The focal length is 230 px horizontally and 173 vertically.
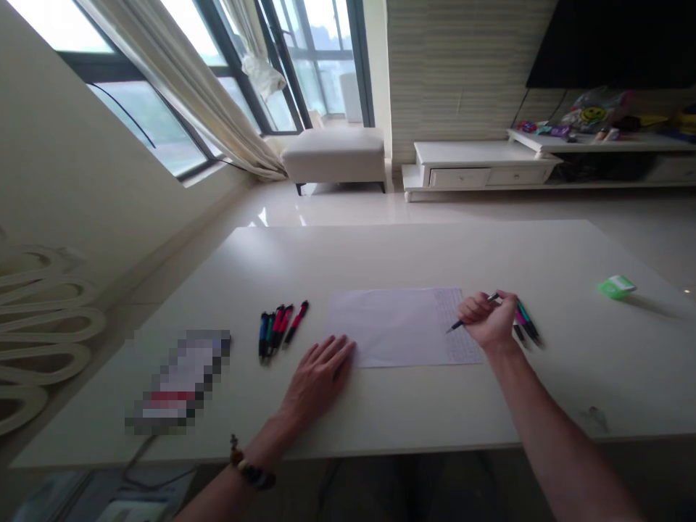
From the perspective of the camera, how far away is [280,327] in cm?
52.8

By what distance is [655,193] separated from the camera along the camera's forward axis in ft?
3.513

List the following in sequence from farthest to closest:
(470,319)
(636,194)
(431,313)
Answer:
(636,194)
(431,313)
(470,319)

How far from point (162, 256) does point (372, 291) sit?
141.7 cm

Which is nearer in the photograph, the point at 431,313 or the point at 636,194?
the point at 431,313

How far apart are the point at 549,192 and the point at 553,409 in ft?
6.101

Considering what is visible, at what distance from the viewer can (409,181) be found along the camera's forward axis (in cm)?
155.4

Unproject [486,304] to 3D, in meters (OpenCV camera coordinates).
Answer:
(0.224, 0.095, 0.336)

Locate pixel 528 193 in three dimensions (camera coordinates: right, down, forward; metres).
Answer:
(1.299, -0.656, 1.396)

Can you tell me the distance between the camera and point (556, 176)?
4.363 ft

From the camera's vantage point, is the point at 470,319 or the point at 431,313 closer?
the point at 470,319

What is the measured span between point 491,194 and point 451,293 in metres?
1.476

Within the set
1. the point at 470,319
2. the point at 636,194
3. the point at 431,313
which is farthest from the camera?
the point at 636,194

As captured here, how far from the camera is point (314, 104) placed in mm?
3624

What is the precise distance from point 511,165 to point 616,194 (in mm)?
830

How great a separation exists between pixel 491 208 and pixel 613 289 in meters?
1.390

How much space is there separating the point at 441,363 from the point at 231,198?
1948 millimetres

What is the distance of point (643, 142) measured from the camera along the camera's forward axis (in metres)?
1.077

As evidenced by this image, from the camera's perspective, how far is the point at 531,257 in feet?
5.037

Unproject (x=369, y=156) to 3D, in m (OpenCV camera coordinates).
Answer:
(0.143, -0.885, 1.452)

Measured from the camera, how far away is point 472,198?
1528 millimetres

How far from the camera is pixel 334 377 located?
398mm
